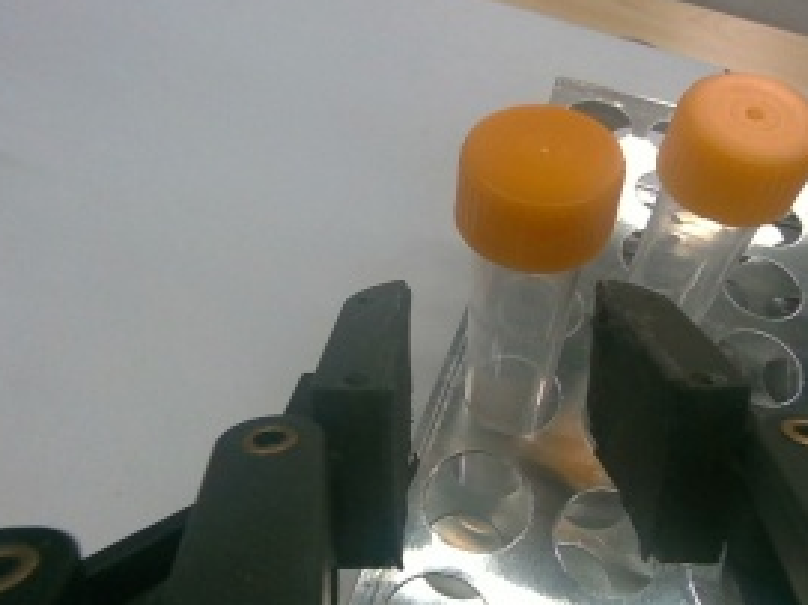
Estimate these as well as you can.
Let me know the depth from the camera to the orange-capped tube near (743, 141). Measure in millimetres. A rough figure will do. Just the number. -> 86
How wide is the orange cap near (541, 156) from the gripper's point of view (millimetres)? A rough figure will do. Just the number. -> 19
